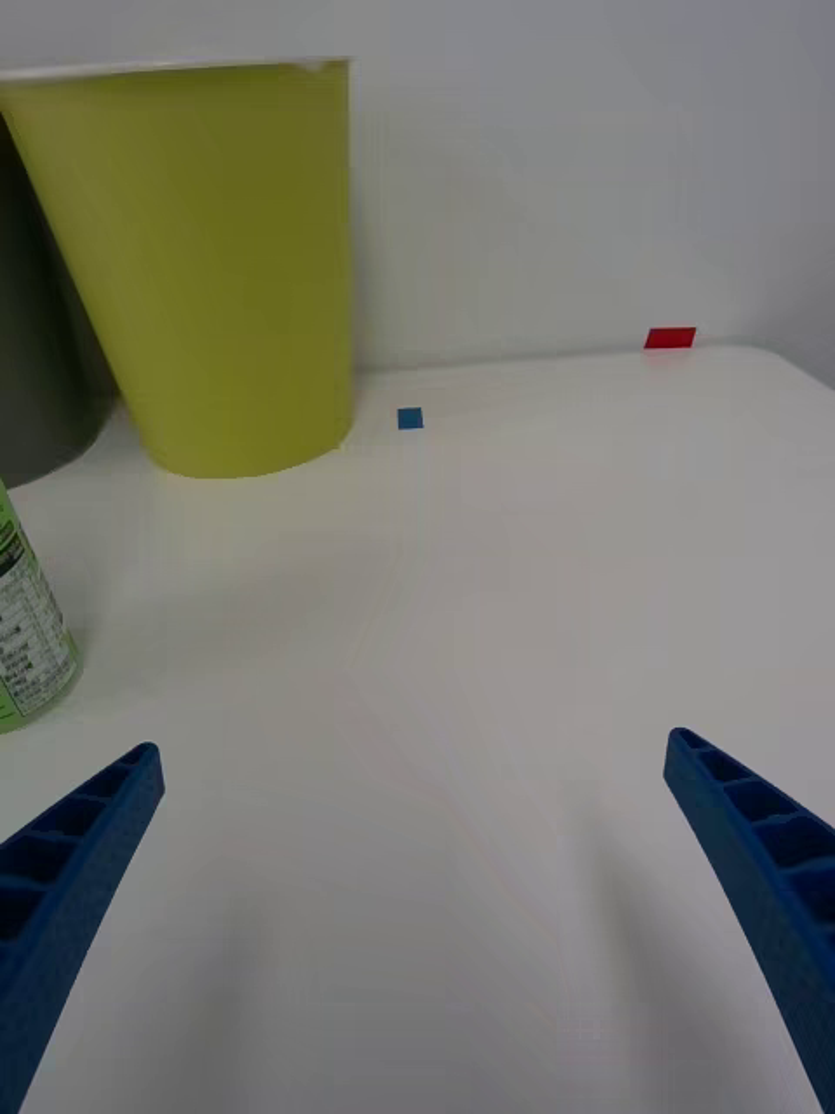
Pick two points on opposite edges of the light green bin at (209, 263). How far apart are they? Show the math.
Actual size ≈ 23.0 cm
Opposite edges: (173, 69), (192, 476)
Size in the image = √((192 - 173)² + (476 - 69)²) = 407 px
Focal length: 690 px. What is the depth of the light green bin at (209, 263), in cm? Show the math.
Distance = focal length × actual size / size in the image = 690 × 23.0 / 407 = 39.0 cm
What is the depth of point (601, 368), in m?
0.59
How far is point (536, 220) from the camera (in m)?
0.54
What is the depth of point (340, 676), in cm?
30.5
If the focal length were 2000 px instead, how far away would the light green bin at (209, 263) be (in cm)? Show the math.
Distance = focal length × actual size / size in the image = 2000 × 23.0 / 407 = 113.0 cm
